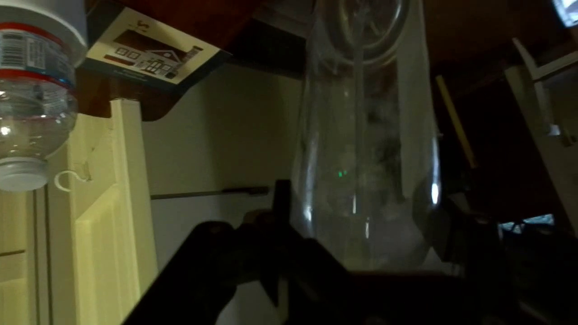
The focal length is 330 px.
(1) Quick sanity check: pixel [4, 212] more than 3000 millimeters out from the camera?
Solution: No
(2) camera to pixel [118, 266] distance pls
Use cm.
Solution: 49.2 centimeters
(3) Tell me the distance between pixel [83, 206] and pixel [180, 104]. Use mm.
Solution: 1343 millimeters
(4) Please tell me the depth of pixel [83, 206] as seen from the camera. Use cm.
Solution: 61.9 centimeters
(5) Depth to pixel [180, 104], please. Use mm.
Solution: 1873 millimeters
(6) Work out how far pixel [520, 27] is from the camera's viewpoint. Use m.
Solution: 2.676 meters
